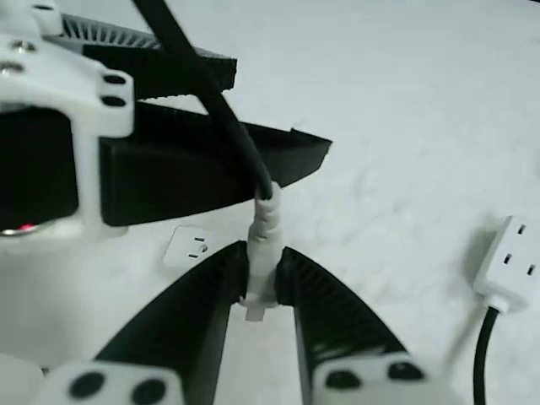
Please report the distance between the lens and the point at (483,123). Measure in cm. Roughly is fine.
30 cm
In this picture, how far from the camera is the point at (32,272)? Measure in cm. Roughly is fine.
27 cm
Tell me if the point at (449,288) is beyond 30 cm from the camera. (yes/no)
No
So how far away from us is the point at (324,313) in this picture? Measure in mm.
97 mm
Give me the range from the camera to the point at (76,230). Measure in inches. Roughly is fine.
3 in
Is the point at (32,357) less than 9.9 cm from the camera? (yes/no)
No
